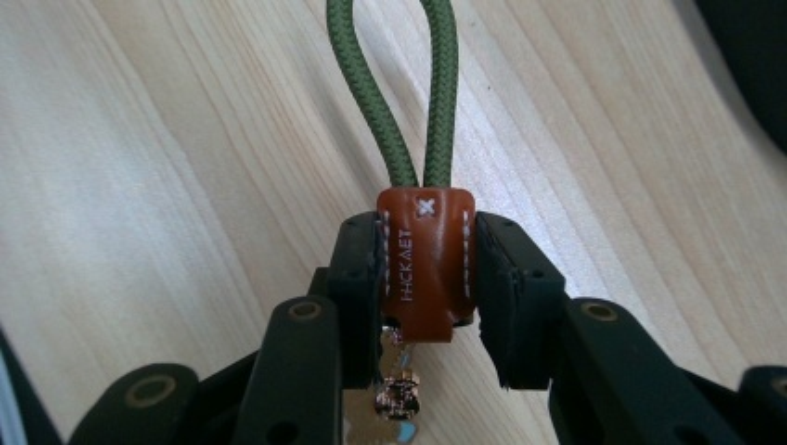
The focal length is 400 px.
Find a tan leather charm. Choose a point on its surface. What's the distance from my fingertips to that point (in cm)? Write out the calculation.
Where the fingertips would meet: pixel (424, 253), depth: about 11.2 cm
Tan leather charm: pixel (427, 216), depth: about 9.3 cm
Ahead = object depth - fingertip depth = 9.3 - 11.2 = -1.9 cm
Right of the fingertips: about -0.1 cm
Down from the fingertips: about -1.0 cm
Distance = sqrt(ahead^2 + right^2 + down^2) = sqrt((-1.9)^2 + (-0.1)^2 + (-1.0)^2) = 2.1 cm
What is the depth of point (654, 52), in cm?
14.5
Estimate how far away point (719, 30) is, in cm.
14.2
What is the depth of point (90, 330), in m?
0.15
